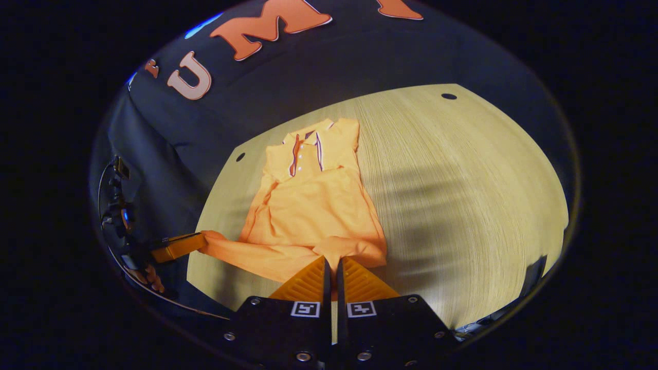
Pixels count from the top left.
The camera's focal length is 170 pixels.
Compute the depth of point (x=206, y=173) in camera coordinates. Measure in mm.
737
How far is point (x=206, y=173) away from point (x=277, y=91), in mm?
636
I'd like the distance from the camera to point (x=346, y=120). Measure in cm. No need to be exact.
43
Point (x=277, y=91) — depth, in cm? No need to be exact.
49
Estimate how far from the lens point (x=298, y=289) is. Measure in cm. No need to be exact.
9
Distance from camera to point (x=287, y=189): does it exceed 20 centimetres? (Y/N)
Y
